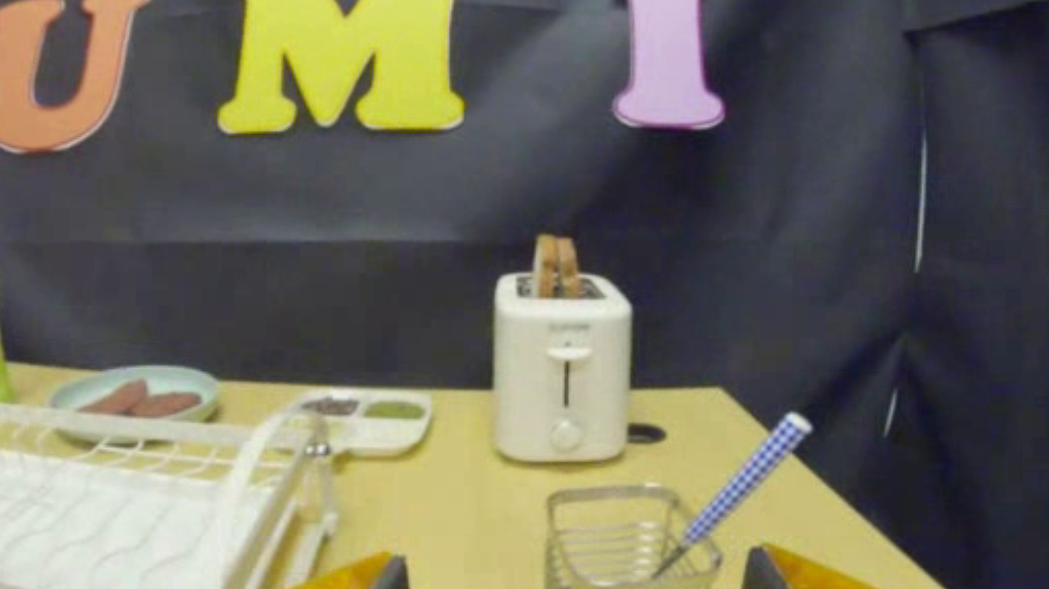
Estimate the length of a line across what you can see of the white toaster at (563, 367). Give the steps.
Actual size ≈ 11.9 cm
Edge pixels: (493, 367), (629, 367)
Apparent size = 629 - 493 = 136 px
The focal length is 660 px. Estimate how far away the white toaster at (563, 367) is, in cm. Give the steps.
Distance from the camera = focal length * actual size / apparent size = 660 * 11.9 / 136 = 57.8 cm
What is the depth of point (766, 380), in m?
1.00
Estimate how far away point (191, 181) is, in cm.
79.1
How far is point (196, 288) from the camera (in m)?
0.81
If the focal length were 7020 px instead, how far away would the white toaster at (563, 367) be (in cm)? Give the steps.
Distance from the camera = focal length * actual size / apparent size = 7020 * 11.9 / 136 = 614.2 cm
